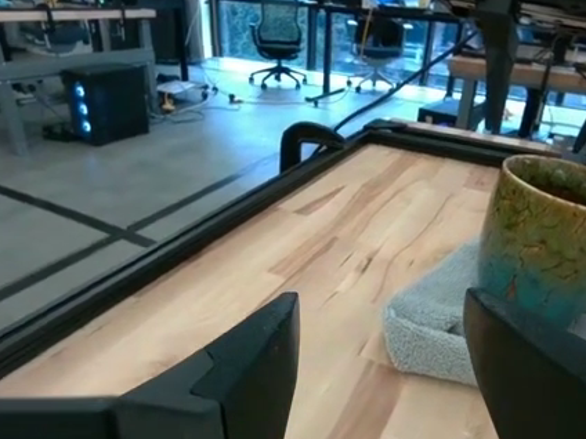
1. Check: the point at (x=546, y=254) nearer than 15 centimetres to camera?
Nope
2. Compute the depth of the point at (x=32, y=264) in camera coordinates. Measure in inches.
Close to 67.4 inches.
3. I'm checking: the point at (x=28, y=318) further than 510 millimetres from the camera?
Nope
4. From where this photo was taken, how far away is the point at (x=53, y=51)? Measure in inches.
Approximately 115.4 inches.
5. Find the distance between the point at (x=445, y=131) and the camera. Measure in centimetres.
Looks like 76.8 centimetres.
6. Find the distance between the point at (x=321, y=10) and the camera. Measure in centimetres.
376.4 centimetres or so.
